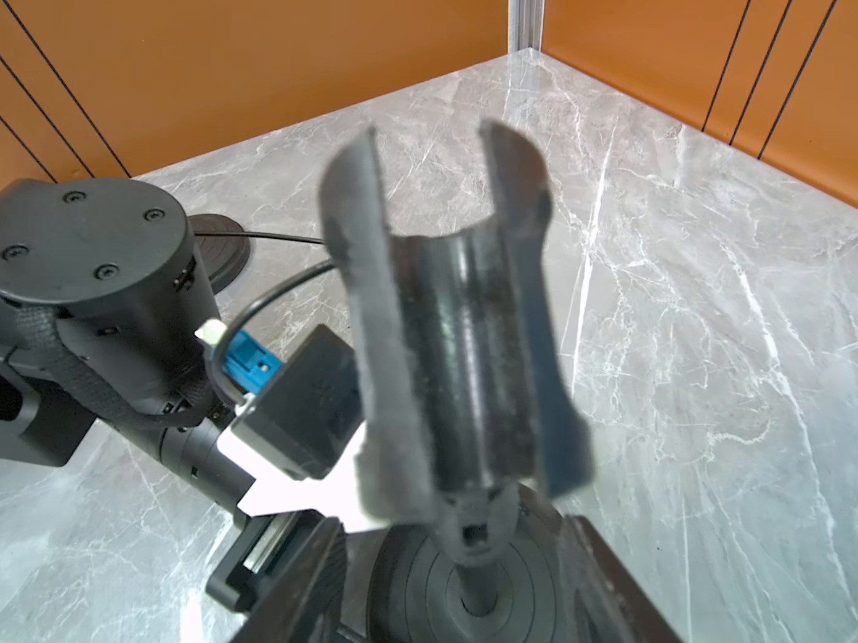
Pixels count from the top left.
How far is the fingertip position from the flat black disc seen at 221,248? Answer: Close to 14.4 inches.
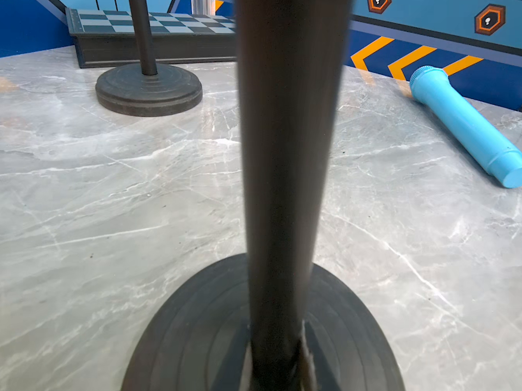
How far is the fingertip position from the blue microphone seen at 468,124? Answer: Close to 12.7 inches.
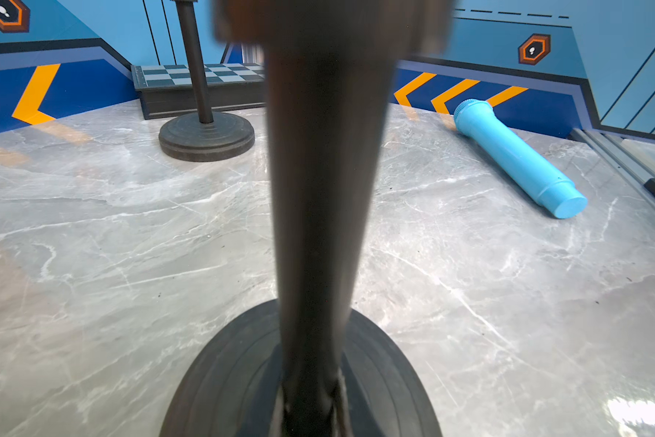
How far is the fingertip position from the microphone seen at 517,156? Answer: Close to 12.8 inches.
